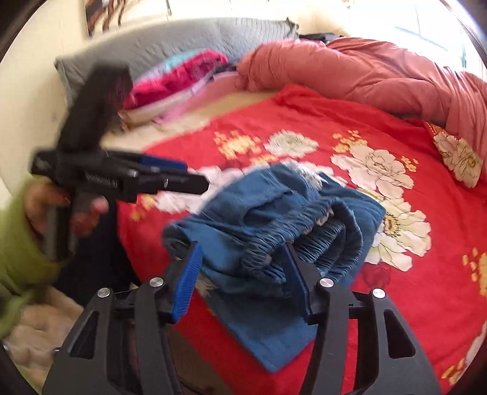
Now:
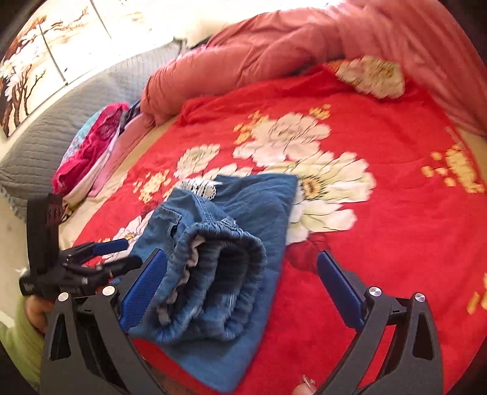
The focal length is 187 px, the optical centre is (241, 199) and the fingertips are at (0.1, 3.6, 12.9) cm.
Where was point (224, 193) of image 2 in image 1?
[329, 192]
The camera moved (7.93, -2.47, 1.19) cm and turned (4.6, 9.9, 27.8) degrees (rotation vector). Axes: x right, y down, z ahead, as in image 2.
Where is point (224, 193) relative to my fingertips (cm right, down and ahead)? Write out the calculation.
Same point in image 1: (329, 192)
Lens distortion: too large to triangulate
Depth by eye ≈ 22.3 cm
Right of the camera = (x - centre x) · depth / focal length = (224 - 241) · 22.3 / 187 = -2.0 cm
Down from the camera = (y - centre y) · depth / focal length = (193 - 199) · 22.3 / 187 = -0.7 cm
From the fingertips = (right, down, depth) - fingertips = (-2.0, -0.7, 22.3) - (0.1, 3.6, 12.9) = (-2.1, -4.3, 9.4) cm
If I closed now, would that point be between the fingertips? no
